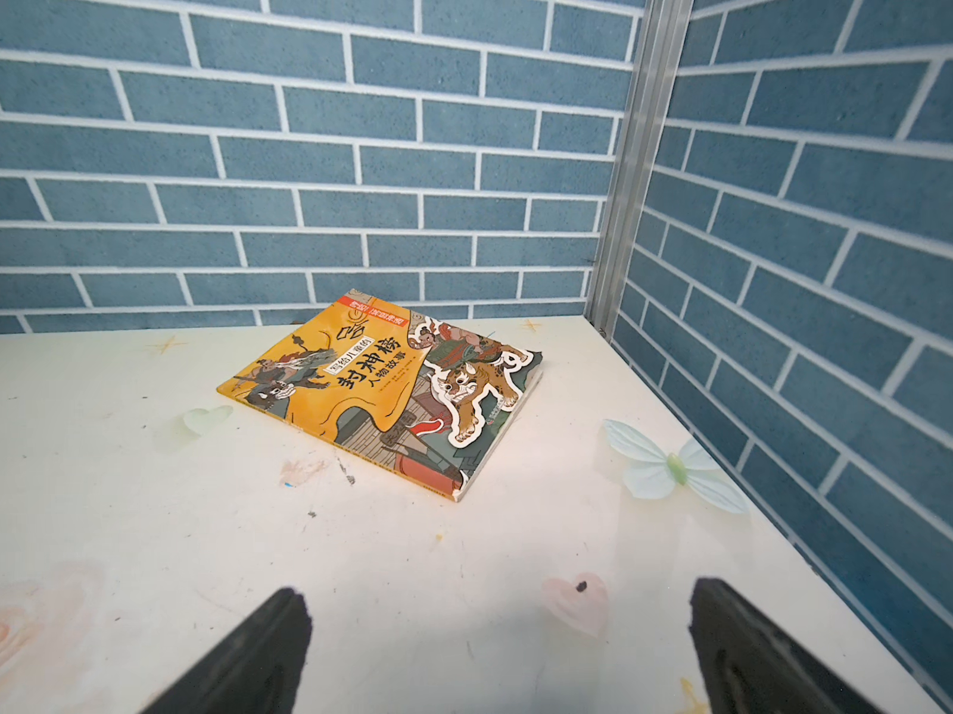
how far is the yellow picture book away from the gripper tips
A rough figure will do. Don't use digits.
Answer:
Twenty-six centimetres
